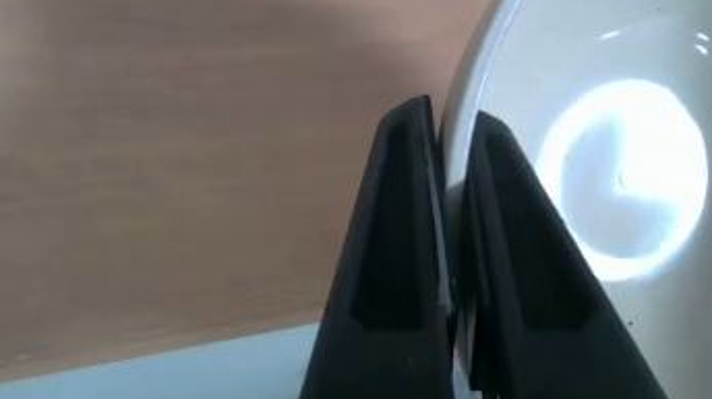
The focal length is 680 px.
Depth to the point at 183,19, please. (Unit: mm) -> 229 mm
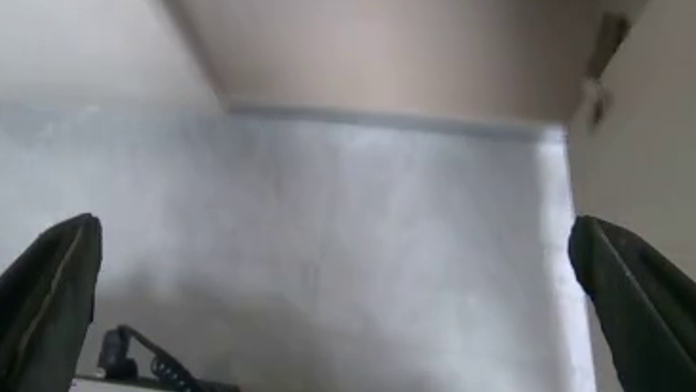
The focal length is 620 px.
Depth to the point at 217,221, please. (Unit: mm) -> 807 mm
